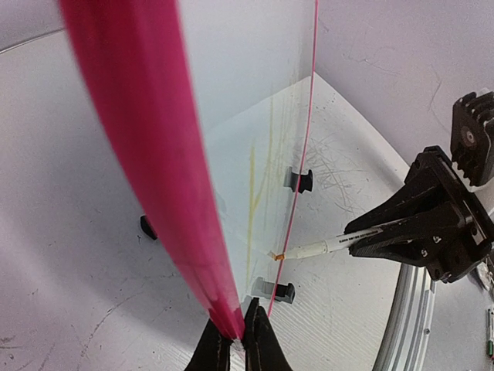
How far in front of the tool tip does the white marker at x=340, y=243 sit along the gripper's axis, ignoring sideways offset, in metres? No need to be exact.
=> Approximately 0.07 metres
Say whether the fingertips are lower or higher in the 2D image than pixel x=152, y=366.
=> Higher
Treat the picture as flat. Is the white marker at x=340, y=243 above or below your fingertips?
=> Above
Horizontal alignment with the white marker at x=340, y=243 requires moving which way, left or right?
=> Right
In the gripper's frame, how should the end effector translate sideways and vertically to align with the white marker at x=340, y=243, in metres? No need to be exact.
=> Right by 0.07 metres / down by 0.02 metres
